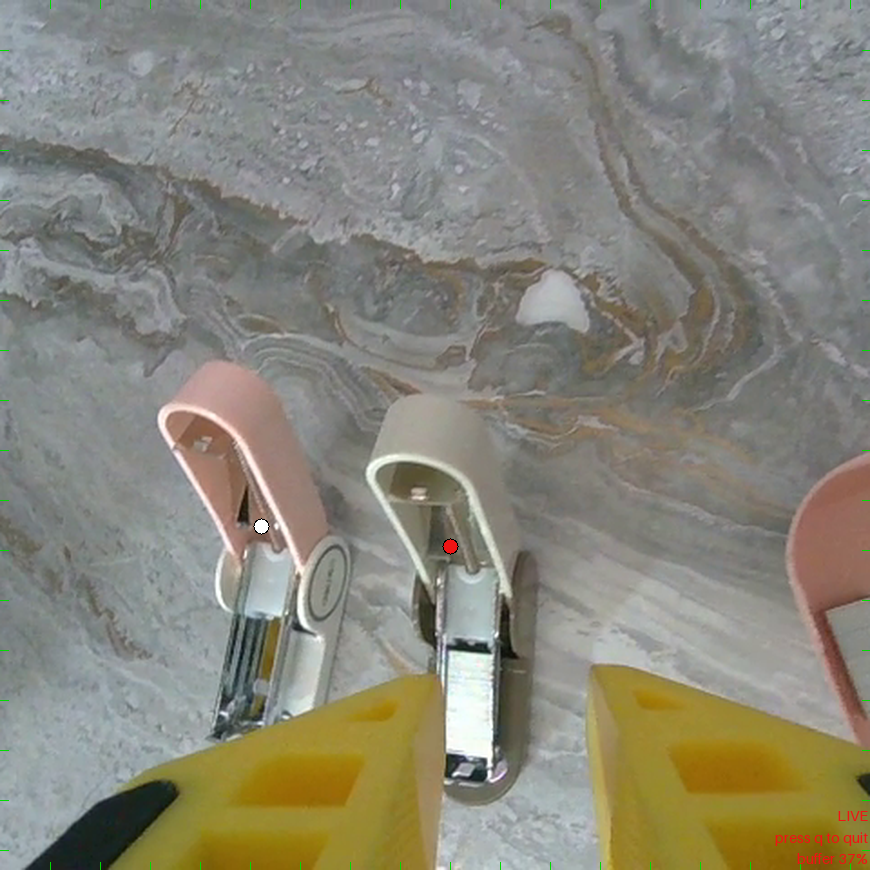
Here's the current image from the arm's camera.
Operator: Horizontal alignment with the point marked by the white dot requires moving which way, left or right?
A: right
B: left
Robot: B
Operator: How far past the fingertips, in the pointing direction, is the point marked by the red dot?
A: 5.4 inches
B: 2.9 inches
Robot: B
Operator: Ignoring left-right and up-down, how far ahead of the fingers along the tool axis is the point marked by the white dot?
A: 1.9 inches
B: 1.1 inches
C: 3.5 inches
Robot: C
